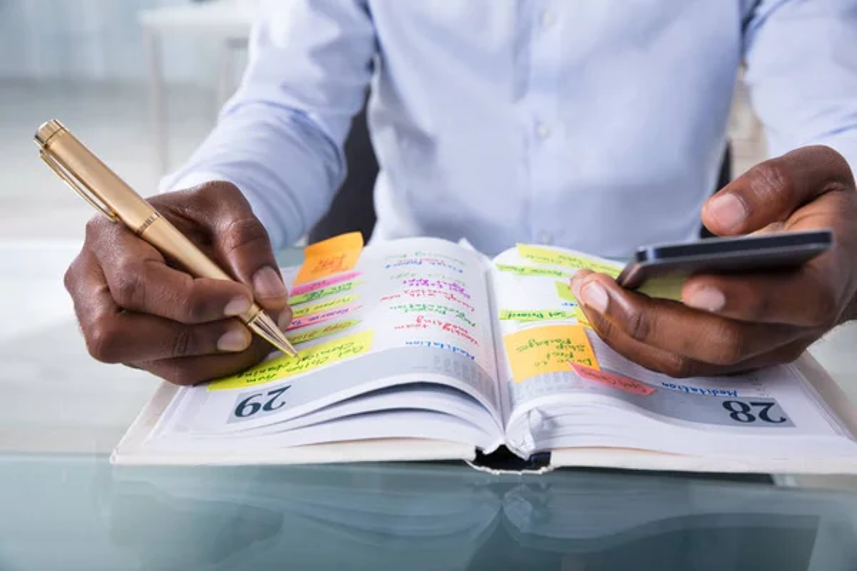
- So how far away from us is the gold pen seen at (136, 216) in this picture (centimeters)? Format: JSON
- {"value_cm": 58.0}
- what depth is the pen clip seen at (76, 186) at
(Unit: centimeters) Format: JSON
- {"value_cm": 58.8}
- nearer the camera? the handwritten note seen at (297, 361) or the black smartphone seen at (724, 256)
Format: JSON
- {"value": "black smartphone"}
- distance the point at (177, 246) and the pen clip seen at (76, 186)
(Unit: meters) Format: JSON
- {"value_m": 0.052}
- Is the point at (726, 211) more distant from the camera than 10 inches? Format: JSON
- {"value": true}
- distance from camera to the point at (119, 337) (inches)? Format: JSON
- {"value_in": 21.9}
